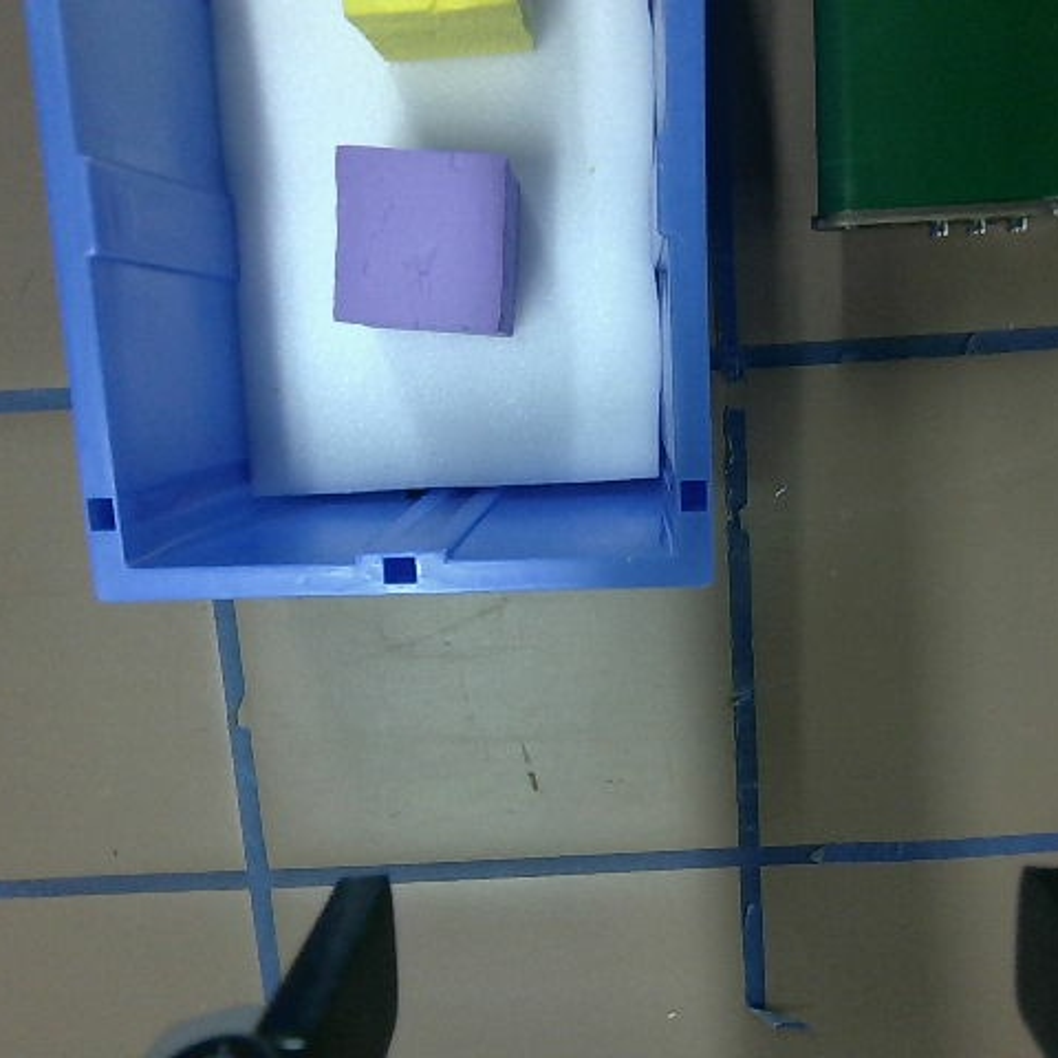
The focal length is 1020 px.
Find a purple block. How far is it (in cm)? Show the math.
Location: (428, 219)
Edge pixels: (420, 328), (429, 152)
Size in pixels = √((429 − 420)² + (328 − 152)²) = 176 px
Physical size ≈ 6.0 cm
Distance from the camera = focal length × physical size / size in pixels = 1020 × 6.0 / 176 = 34.8 cm
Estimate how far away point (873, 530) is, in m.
0.465
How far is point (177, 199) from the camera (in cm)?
37.1
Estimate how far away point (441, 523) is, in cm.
38.1
